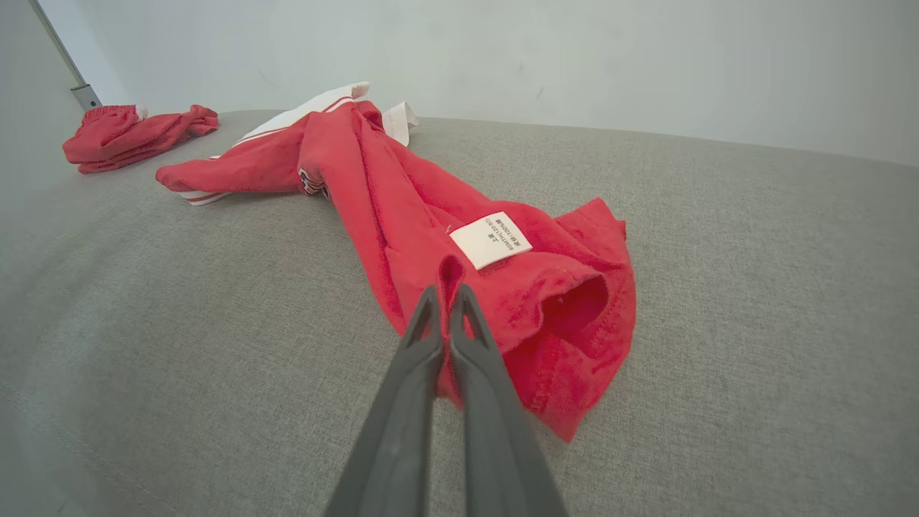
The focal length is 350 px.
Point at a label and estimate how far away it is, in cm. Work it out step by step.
Pixel: (491, 240)
Edges: (462, 250), (519, 229)
Size in the image = √((519 − 462)² + (250 − 229)²) = 61 px
True size ≈ 3.0 cm
Distance = focal length × true size / size in the image = 350 × 3.0 / 61 = 17.2 cm
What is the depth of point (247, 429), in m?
0.164
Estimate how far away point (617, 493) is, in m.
0.132
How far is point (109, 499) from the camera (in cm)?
15.1
